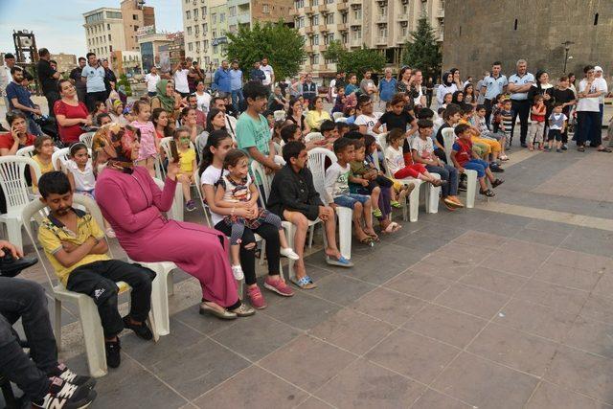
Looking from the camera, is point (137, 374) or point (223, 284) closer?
point (137, 374)

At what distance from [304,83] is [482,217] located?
13174 millimetres

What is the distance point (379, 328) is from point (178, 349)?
4.84 ft

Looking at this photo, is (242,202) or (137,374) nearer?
(137,374)

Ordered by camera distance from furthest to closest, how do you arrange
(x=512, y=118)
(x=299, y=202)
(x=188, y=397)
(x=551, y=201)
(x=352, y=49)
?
(x=352, y=49) → (x=512, y=118) → (x=551, y=201) → (x=299, y=202) → (x=188, y=397)

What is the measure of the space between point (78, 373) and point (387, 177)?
160 inches

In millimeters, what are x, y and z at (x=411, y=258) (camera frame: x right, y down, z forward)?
(1098, 562, 4715)

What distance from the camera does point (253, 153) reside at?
4617 millimetres

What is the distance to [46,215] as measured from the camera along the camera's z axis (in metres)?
3.22

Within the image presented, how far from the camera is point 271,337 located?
3307 mm

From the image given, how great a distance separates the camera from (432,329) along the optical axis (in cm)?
335

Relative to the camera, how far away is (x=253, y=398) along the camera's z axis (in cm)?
266

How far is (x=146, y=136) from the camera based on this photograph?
6.32 m

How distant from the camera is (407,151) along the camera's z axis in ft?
21.1

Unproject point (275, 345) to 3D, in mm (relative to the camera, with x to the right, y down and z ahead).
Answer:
(-222, 1002, 3205)

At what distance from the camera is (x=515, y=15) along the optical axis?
2920cm

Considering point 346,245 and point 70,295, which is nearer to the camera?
point 70,295

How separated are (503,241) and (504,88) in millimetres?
7935

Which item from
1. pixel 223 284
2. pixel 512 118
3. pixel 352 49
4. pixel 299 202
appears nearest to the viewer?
pixel 223 284

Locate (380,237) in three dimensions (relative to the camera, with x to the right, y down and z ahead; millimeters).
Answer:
(888, 390, 5387)

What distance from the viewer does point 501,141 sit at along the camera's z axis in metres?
9.82

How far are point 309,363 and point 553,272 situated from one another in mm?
2710

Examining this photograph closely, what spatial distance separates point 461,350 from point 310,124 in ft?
20.2
